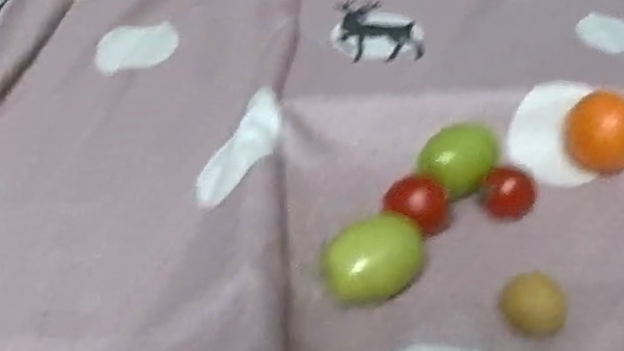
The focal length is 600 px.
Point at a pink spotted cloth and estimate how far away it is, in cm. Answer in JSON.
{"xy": [202, 317], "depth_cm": 22.9}
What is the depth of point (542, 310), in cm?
24.3
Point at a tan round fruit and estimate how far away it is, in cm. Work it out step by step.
Pixel: (531, 302)
Endpoints: (498, 305), (567, 305)
Size in pixels = 567 - 498 = 69 px
Actual size ≈ 3.0 cm
Distance from the camera = focal length * actual size / size in pixels = 600 * 3.0 / 69 = 26.1 cm
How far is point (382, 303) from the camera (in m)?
0.262
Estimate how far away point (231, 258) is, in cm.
24.2
